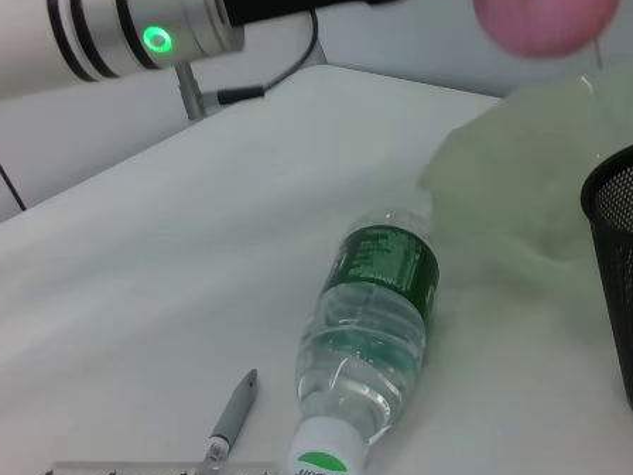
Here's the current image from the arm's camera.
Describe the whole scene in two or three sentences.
A clear plastic bottle with a green label and a white cap lies on a white tabletop, with a grey pen beside it. A black mesh container stands at the right edge near a pale green translucent sheet or bag. Part of a white robot arm with a glowing green ring and a blurry pink rounded object appear at the top.
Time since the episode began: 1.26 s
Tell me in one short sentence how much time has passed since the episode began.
1.26 s have passed since the episode began.
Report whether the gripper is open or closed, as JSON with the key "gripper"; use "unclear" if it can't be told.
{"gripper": "unclear"}
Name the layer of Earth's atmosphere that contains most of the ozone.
The stratosphere
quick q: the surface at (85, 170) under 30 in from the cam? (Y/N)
N
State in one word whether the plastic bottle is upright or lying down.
Lying
